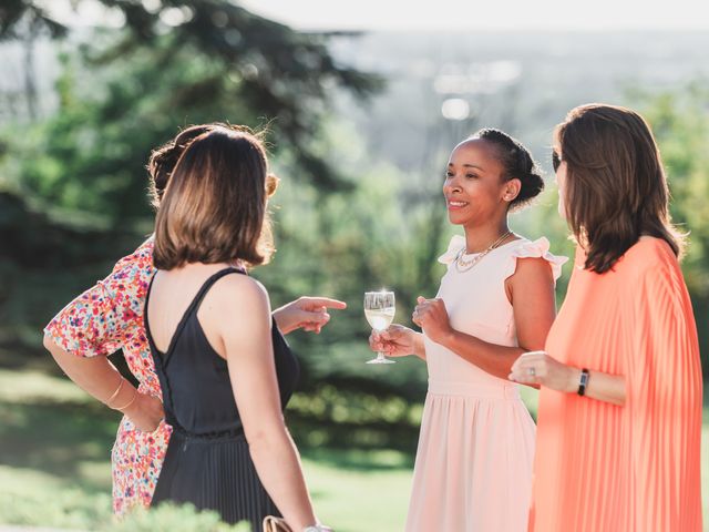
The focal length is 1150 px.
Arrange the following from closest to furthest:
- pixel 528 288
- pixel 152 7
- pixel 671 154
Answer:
pixel 528 288 → pixel 152 7 → pixel 671 154

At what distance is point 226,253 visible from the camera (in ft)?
9.16

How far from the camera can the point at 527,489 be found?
3.80 m

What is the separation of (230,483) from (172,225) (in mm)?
674

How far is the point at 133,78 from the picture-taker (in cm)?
2695

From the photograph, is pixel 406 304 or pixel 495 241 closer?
pixel 495 241

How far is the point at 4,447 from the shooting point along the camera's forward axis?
14336mm

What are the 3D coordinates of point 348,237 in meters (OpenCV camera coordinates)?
(-0.11, -0.50, 20.19)

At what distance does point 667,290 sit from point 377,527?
8121mm

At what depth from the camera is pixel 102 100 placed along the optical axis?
92.2ft

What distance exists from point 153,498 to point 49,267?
1186 centimetres

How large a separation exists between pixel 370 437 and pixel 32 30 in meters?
7.04

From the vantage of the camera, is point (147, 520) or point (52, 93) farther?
point (52, 93)

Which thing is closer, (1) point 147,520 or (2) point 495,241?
(1) point 147,520

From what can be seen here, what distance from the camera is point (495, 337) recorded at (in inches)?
150

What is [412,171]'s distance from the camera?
32.1m

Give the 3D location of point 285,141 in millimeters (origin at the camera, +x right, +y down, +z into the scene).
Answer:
(-867, -1561, 14344)

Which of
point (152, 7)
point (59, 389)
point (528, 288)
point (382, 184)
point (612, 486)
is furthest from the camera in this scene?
point (382, 184)

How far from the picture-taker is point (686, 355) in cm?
303

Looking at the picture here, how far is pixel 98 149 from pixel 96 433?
34.5 ft

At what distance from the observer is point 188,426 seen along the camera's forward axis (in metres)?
2.94

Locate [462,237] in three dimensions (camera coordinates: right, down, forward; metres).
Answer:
(0.41, -0.11, 4.38)

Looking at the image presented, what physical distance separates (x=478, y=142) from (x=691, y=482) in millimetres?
1397
